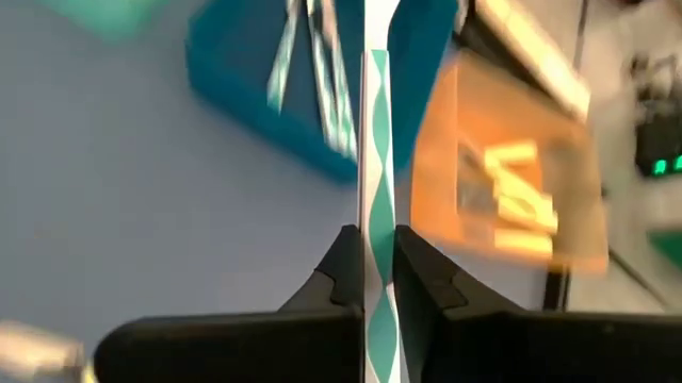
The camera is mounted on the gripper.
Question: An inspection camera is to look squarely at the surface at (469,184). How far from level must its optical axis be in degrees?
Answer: 84°

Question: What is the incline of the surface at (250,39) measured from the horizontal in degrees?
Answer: 1°

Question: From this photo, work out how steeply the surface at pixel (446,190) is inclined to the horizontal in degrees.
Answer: 84°

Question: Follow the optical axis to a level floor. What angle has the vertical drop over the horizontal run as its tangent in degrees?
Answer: 58°

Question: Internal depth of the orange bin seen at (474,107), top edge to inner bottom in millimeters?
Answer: 58 mm

